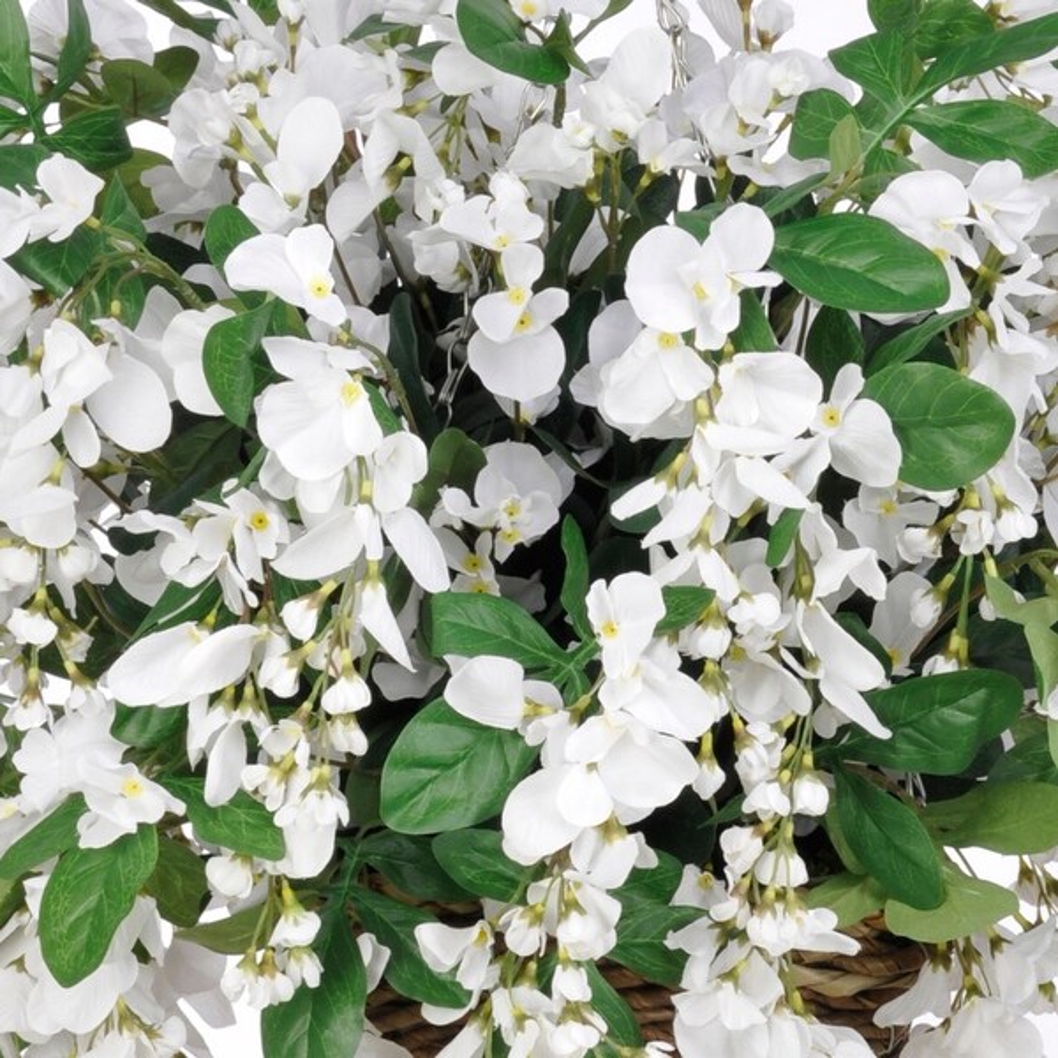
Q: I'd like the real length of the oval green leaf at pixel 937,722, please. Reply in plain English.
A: 64 mm or so.
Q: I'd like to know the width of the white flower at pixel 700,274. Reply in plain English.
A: The white flower at pixel 700,274: about 44 mm.
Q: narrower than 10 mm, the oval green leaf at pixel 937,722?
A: No
